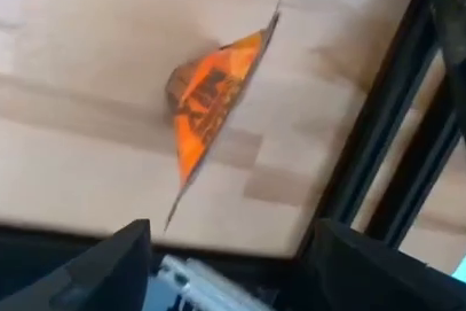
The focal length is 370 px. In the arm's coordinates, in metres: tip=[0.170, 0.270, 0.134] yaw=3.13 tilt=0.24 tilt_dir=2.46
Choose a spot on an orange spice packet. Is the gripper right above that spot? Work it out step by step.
Orange spice packet: at (208, 80)
Where the gripper would land: (197, 134)
Gap right in the picture ≈ 0.011 m
Gap up in the picture ≈ 0.017 m
Picture right, in the arm's axes = (cos(yaw), sin(yaw)) = (cos(3.13), sin(3.13)) = (-1.000, 0.012)
Picture up, in the arm's axes = (-sin(yaw), cos(yaw)) = (-0.012, -1.000)
Move = gap right × picture right + gap up × picture up = 0.011 × (-1.000, 0.012) + 0.017 × (-0.012, -1.000) = (-0.011, -0.017) m
New position = tip + move = (0.170, 0.270) + (-0.011, -0.017) = (0.159, 0.253) m
Length of the move = √((-0.011)² + (-0.017)²) = 0.02025 m
Lined up (within 0.02 m)? 0.02025 ≥ 0.02, so no
